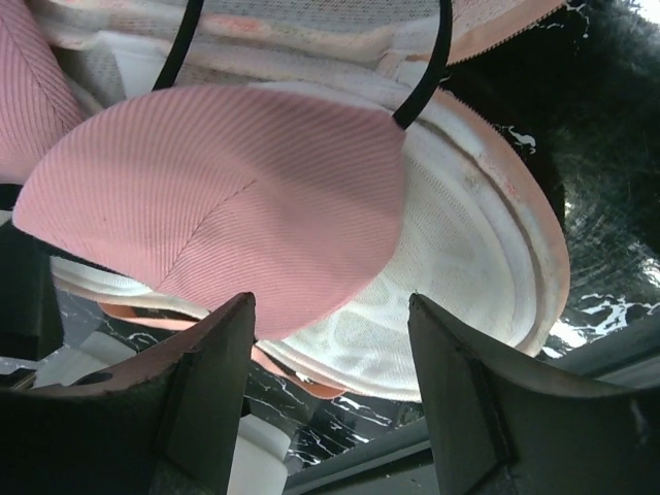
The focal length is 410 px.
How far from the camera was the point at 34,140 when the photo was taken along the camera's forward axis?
150 millimetres

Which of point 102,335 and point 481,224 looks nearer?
point 481,224

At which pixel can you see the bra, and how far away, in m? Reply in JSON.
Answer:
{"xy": [227, 196], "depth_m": 0.136}

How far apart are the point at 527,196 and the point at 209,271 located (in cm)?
12.1

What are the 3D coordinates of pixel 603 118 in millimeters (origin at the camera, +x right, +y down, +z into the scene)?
(77, -38, 114)

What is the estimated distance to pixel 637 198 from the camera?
4.96 inches

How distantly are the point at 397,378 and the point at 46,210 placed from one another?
15.9cm

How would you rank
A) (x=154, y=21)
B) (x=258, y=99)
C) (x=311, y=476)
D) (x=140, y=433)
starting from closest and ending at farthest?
1. (x=140, y=433)
2. (x=258, y=99)
3. (x=154, y=21)
4. (x=311, y=476)

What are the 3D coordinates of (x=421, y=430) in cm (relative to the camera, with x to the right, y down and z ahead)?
(6.1, 12.6, 28.3)

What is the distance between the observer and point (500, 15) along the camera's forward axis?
0.104 m

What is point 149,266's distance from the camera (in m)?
0.162

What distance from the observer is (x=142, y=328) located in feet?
1.077

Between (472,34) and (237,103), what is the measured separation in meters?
0.066

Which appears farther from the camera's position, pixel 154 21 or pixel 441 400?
pixel 154 21

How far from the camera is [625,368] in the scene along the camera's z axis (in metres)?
0.190

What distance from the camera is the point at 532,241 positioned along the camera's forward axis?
0.393 feet

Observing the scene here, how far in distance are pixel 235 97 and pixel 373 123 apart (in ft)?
0.123

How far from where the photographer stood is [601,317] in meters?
0.161
